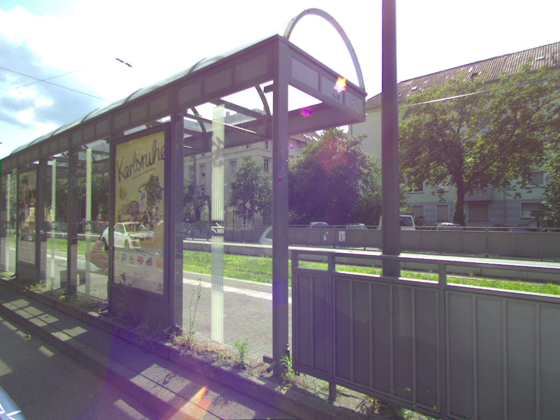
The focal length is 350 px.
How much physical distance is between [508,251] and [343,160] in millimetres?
17774

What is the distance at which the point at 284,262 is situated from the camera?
11.8 metres

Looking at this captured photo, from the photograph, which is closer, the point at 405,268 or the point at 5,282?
the point at 5,282

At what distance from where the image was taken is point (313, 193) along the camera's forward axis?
98.3ft

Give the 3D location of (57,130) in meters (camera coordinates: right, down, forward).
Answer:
(-3.51, -1.22, 5.35)

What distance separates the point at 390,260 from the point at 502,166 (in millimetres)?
15633

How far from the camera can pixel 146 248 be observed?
58.9ft

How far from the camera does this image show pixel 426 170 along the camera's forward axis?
25328 mm

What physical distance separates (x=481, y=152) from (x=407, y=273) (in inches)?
672

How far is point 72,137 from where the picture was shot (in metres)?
5.10

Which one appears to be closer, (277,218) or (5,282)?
(277,218)

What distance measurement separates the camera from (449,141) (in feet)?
70.8

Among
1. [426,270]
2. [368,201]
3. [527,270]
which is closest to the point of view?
[527,270]

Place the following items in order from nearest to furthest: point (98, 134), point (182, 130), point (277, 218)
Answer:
point (277, 218)
point (182, 130)
point (98, 134)

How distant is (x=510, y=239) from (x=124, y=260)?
13.0m

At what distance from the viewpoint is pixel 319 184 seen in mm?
28405

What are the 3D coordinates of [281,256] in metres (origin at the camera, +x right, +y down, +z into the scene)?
(0.05, 1.80, 14.01)

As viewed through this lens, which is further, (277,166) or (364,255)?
(364,255)

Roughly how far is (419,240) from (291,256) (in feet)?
15.7

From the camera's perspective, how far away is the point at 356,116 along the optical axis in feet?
13.1

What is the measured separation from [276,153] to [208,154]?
0.74m

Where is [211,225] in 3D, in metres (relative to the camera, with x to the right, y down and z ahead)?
(-0.61, 0.13, 3.07)

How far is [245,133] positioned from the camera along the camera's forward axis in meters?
5.05
